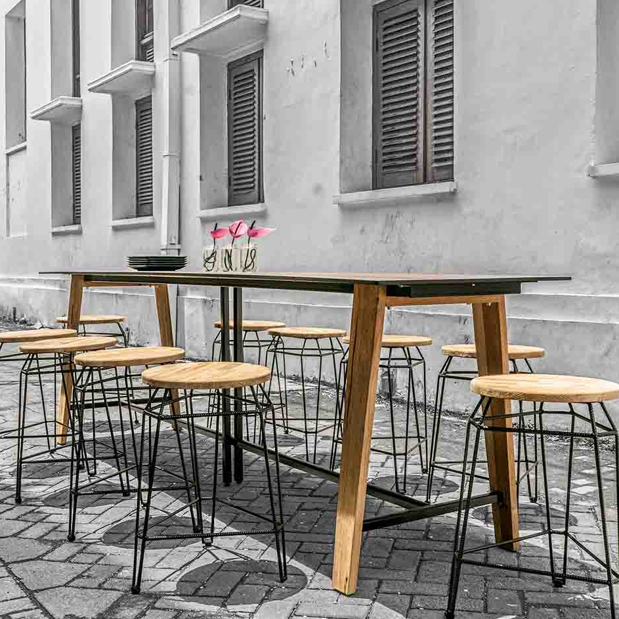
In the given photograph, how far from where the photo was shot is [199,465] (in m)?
5.27

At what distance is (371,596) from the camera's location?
315 centimetres

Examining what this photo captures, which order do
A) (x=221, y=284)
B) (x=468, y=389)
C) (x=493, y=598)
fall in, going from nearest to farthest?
(x=493, y=598)
(x=221, y=284)
(x=468, y=389)

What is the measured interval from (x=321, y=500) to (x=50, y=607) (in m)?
1.70

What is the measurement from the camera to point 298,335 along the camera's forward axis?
5423mm

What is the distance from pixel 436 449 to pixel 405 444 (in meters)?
0.38

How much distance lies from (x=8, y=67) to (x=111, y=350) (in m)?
15.5

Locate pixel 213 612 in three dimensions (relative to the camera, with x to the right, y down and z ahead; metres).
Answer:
(-0.33, 1.06, 3.01)

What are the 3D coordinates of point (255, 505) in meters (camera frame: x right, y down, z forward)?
(-0.27, 0.99, 4.36)

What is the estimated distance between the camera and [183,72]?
11171 mm

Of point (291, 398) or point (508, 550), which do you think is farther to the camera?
point (291, 398)

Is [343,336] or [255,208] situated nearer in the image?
[343,336]

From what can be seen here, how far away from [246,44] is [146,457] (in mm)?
6112

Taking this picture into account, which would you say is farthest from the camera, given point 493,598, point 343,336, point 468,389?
point 468,389

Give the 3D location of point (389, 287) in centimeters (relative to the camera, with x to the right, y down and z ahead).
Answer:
(29, -8, 309)

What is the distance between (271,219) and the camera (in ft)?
31.2

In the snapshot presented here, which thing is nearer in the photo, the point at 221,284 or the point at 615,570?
the point at 615,570

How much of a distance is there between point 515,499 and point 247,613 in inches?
50.4

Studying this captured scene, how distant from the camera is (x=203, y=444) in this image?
581 centimetres

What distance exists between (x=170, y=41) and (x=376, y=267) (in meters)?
4.98

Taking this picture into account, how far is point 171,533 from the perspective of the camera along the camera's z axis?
3941 millimetres

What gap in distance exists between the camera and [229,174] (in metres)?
10.8

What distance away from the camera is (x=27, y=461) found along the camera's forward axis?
540 cm
